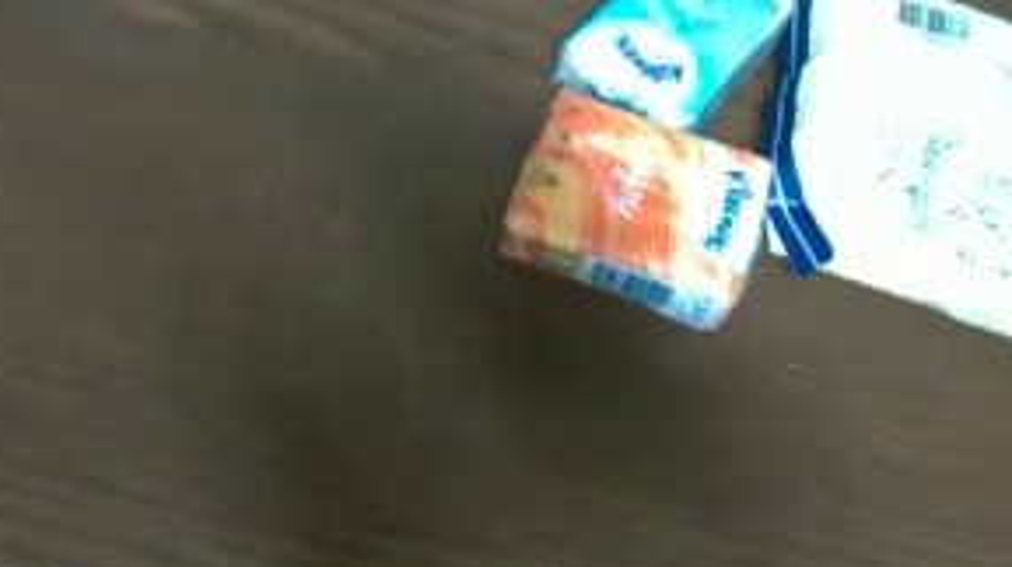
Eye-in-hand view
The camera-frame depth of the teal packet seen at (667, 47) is 37.0 cm.
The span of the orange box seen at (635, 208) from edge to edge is 7.4 cm.
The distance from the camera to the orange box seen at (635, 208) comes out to 34.5 cm.
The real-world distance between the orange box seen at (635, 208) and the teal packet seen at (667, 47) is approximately 6.0 cm.
